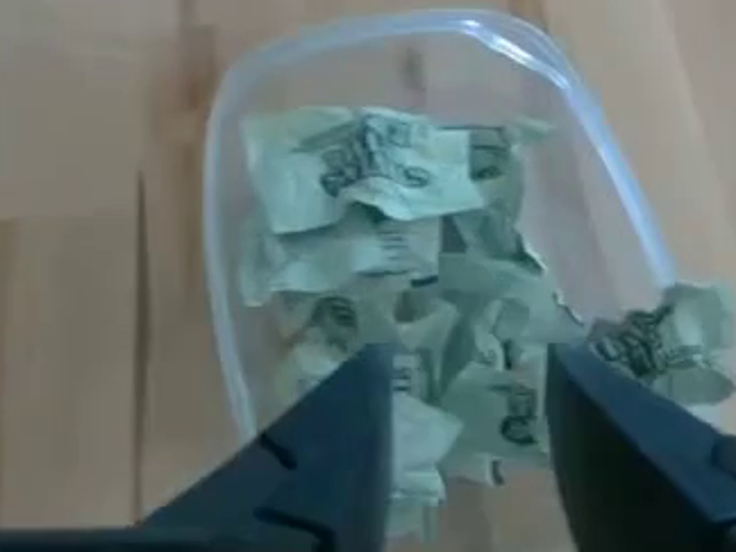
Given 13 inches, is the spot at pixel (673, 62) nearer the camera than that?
yes
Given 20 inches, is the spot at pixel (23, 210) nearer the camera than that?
yes
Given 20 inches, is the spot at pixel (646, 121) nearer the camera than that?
yes
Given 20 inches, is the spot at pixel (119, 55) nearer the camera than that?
yes
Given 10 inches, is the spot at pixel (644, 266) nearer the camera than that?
yes
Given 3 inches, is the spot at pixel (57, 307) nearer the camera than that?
no
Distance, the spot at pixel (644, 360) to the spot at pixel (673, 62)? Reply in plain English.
Going straight from the spot at pixel (644, 360) to the spot at pixel (673, 62) covers 5.2 inches.
